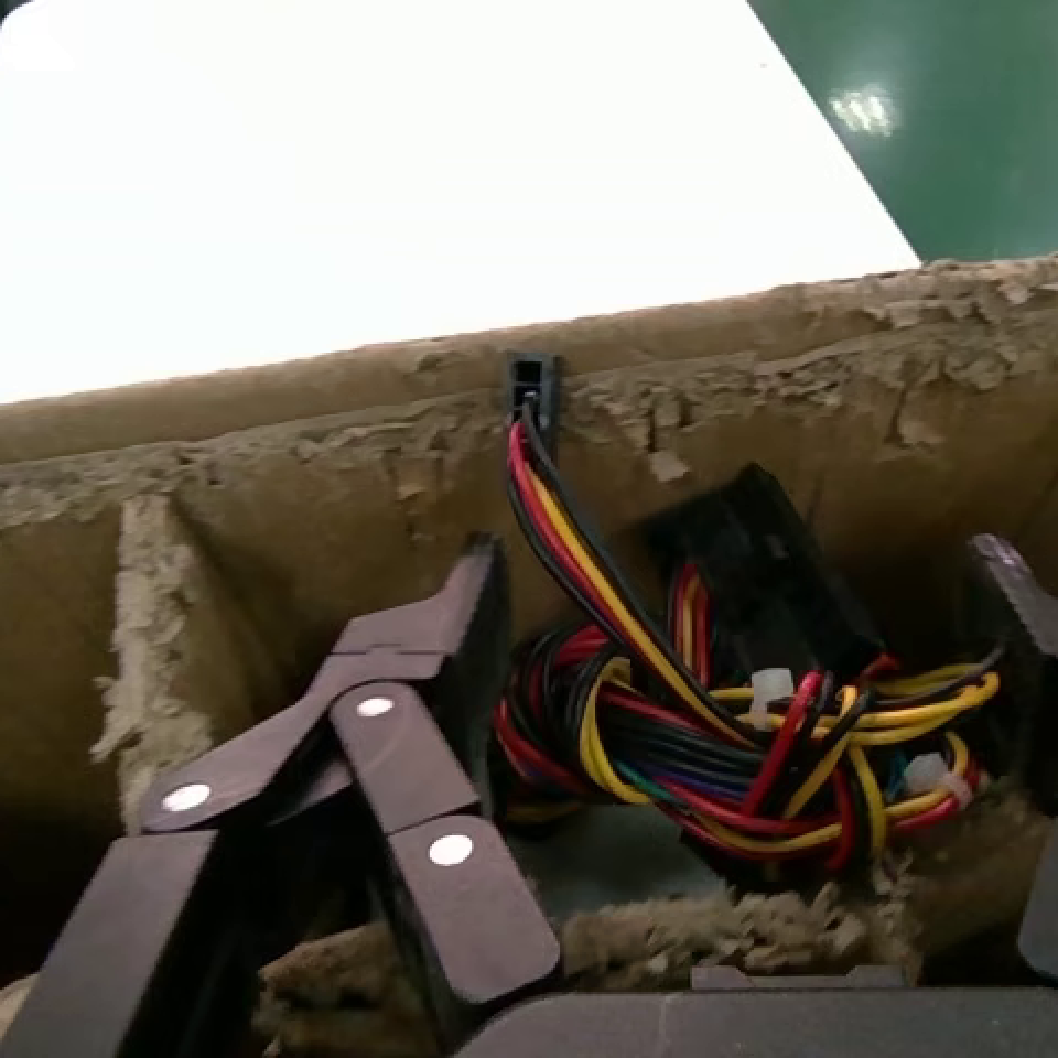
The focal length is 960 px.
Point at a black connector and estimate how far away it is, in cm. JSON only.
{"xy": [792, 622], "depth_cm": 18.0}
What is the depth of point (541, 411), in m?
0.164
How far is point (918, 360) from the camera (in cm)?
18.2
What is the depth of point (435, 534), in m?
0.188
